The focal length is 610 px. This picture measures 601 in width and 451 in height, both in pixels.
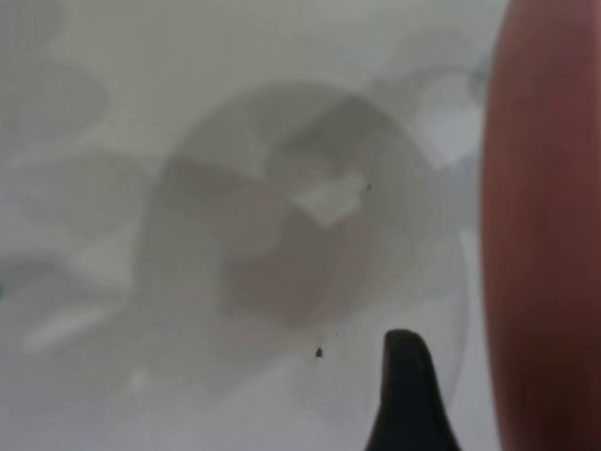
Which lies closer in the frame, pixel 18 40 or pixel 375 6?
pixel 18 40

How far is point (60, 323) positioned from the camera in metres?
0.247

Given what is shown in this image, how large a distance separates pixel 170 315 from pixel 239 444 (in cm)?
6.6

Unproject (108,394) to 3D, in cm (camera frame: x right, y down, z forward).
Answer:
(-7.8, 6.9, 25.2)

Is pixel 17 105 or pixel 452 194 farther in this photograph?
pixel 452 194

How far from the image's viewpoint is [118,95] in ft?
0.893

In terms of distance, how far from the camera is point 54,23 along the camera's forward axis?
263mm

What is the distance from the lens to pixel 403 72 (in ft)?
1.161

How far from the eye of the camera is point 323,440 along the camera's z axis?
297mm

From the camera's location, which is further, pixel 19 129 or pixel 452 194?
pixel 452 194

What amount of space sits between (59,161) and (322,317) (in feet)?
0.462

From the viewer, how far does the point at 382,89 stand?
13.57 inches

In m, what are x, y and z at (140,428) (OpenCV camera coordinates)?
(-0.066, 0.084, 0.256)

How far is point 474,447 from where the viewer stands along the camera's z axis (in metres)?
0.343

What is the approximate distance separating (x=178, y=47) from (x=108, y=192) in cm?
7.7

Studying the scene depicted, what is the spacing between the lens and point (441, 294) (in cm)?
34.6

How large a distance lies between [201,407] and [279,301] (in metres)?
0.060

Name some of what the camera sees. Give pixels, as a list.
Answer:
- edge-on plate [550, 239]
